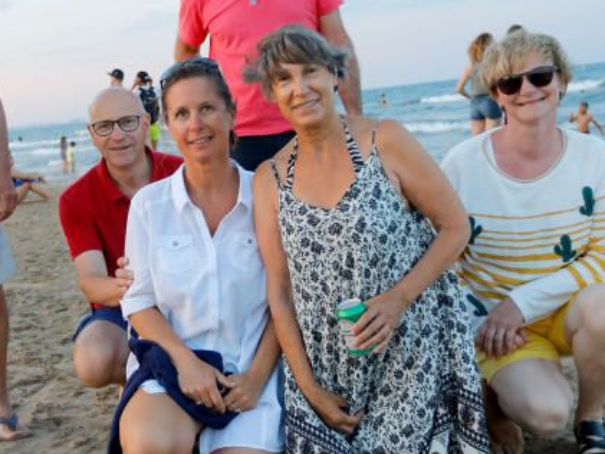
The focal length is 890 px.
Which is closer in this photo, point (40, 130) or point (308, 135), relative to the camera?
point (308, 135)

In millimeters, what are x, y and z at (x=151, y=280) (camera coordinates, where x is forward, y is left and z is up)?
(2913, 503, -179)

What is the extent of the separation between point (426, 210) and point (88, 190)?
1.29 metres

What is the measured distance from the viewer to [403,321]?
278 cm

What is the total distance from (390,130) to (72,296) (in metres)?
4.61

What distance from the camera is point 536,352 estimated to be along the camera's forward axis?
10.4ft

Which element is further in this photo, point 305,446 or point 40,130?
point 40,130

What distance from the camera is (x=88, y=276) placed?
326 cm

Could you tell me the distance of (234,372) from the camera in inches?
113

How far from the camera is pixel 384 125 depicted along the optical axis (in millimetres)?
2785

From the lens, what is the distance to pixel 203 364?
2797mm

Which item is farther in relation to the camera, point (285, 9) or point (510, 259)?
point (285, 9)

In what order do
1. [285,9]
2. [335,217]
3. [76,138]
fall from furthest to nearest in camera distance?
[76,138], [285,9], [335,217]

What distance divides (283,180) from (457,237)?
1.83 ft

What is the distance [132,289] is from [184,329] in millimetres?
220

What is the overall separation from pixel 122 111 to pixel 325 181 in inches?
34.7

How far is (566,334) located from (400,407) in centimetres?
72

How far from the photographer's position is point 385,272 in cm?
273

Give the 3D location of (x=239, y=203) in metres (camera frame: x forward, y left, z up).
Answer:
(2.93, 0.21, 0.08)

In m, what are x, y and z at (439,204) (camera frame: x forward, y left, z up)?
(2.79, -0.41, 0.07)

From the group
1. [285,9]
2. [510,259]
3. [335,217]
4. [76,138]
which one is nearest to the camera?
[335,217]

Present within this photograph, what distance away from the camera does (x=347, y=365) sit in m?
2.78

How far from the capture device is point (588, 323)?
3065 millimetres
